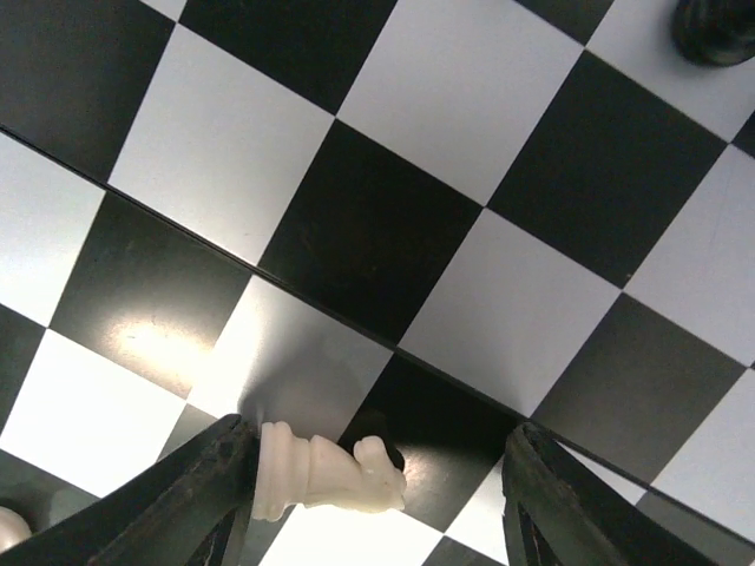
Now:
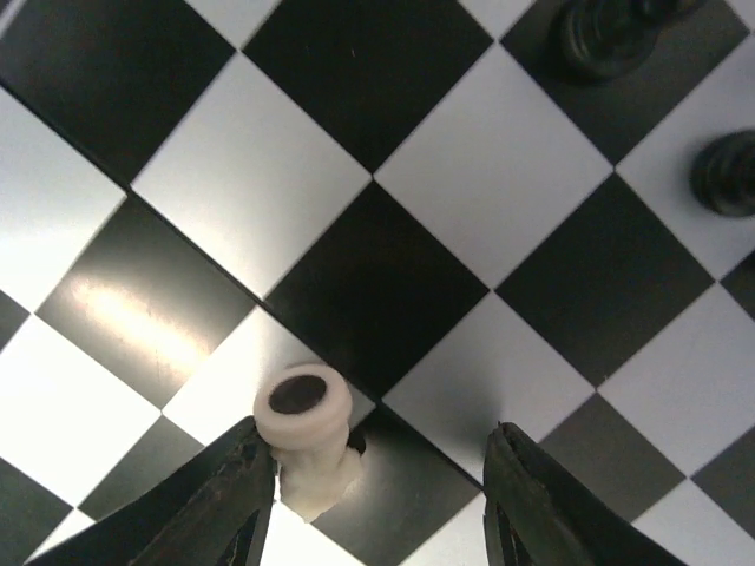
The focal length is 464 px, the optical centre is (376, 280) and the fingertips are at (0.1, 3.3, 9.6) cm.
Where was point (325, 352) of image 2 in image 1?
[328, 308]
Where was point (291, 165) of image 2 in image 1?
[255, 124]
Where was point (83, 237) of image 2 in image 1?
[77, 245]
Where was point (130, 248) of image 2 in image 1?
[121, 244]
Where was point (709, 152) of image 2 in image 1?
[683, 4]
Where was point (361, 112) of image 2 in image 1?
[310, 54]
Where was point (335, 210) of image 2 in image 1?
[309, 159]
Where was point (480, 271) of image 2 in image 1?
[469, 190]
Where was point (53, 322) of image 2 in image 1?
[67, 332]
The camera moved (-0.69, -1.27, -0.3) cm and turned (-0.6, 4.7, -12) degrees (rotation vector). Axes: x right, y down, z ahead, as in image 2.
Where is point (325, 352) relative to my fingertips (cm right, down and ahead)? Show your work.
In image 1: (328, 308)
Lens distortion: small
With the camera's turn undone = (328, 308) rotated by (0.6, -4.7, 12) degrees = (285, 289)
Parallax in y = 289 - 352 = -63 px
Pixels from centre = 289 - 280 = 9 px
Depth = (focal length × move down - pixels from centre × move ahead) / parallax = (464 × (-1.27) - 9 × (-0.3)) / (-63) = (-589.28 - (-2.7)) / (-63) = -586.58 / (-63) = 9.3 cm
Right of the camera = (x - centre x) × depth / focal length = (325 - 376) × 9.3 / 464 = -1.0 cm
Down from the camera = (y - centre y) × depth / focal length = (352 - 280) × 9.3 / 464 = 1.4 cm
From the fingertips = (right, down, depth) - fingertips = (-1.0, 1.4, 9.3) - (0.1, 3.3, 9.6) = (-1.1, -1.9, -0.3) cm
Between the fingers? maybe
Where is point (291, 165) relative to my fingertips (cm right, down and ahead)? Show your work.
In image 1: (255, 124)
Lens distortion: small
With the camera's turn undone = (255, 124) rotated by (0.6, -4.7, 12) degrees = (250, 89)
Parallax in y = 89 - 165 = -76 px
Pixels from centre = 89 - 280 = -191 px
Depth = (focal length × move down - pixels from centre × move ahead) / parallax = (464 × (-1.27) - (-191) × (-0.3)) / (-76) = (-589.28 - 57.3) / (-76) = -646.58 / (-76) = 8.5 cm
Right of the camera = (x - centre x) × depth / focal length = (291 - 376) × 8.5 / 464 = -1.6 cm
Down from the camera = (y - centre y) × depth / focal length = (165 - 280) × 8.5 / 464 = -2.1 cm
From the fingertips = (right, down, depth) - fingertips = (-1.6, -2.1, 8.5) - (0.1, 3.3, 9.6) = (-1.7, -5.4, -1.1) cm
Between the fingers? no
